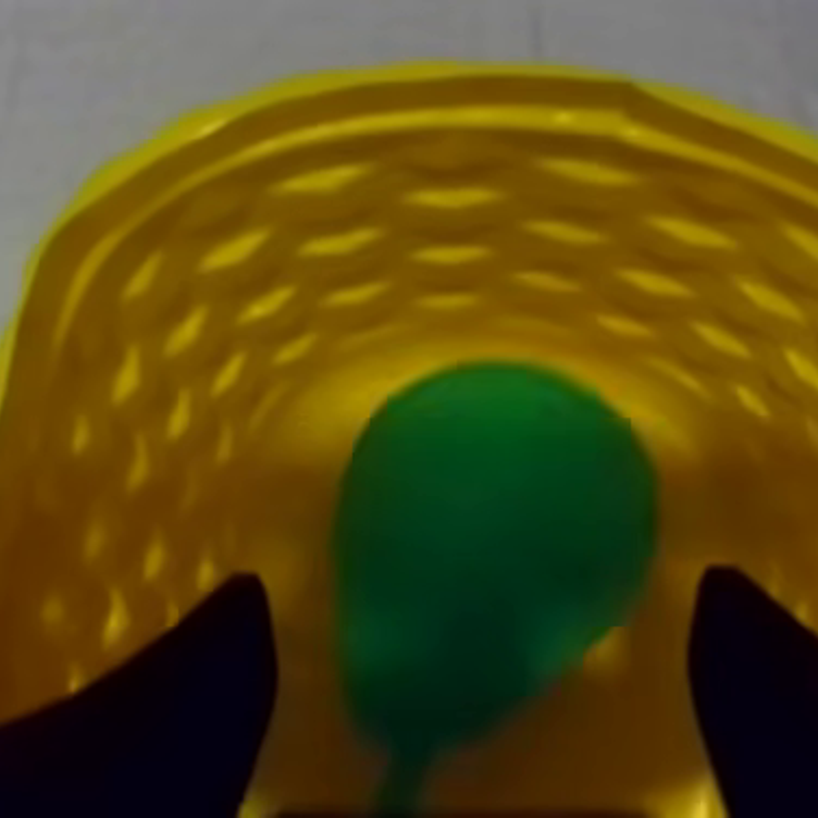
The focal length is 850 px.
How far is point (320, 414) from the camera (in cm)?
21.4
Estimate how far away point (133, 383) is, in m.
0.145
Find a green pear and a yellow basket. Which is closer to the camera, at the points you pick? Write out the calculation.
Green pear: pixel (492, 534), depth ~ 21.3 cm
Yellow basket: pixel (479, 194), depth ~ 16.4 cm
Comparison: 16.4 < 21.3
Answer: yellow basket
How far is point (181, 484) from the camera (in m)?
0.171
